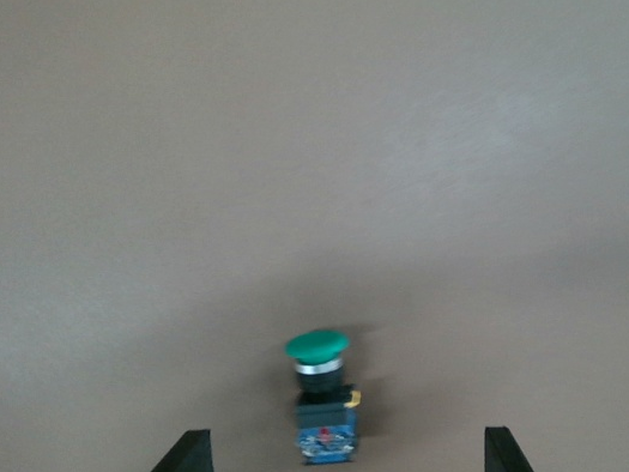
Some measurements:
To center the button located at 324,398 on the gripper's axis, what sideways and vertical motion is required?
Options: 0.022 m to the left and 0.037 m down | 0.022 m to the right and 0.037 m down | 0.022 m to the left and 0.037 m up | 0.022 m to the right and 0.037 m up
0.022 m to the left and 0.037 m down

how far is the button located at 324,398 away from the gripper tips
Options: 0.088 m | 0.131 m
0.131 m

